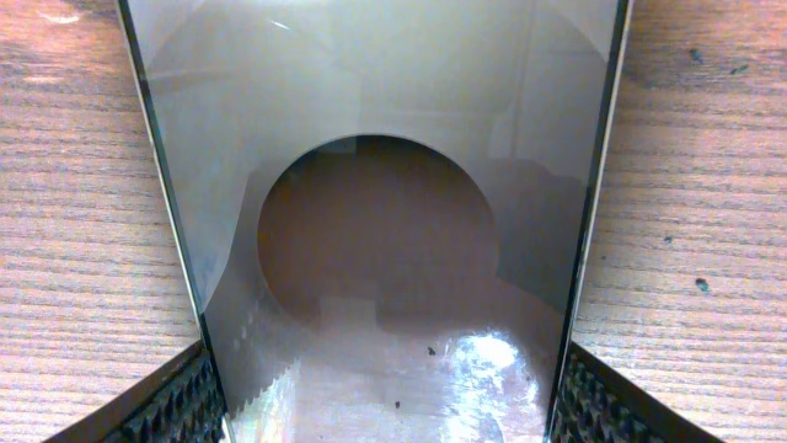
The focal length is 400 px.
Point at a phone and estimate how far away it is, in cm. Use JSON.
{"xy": [378, 129], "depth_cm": 6.9}
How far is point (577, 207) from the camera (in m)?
0.073
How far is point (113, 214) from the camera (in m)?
0.083
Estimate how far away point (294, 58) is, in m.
0.065
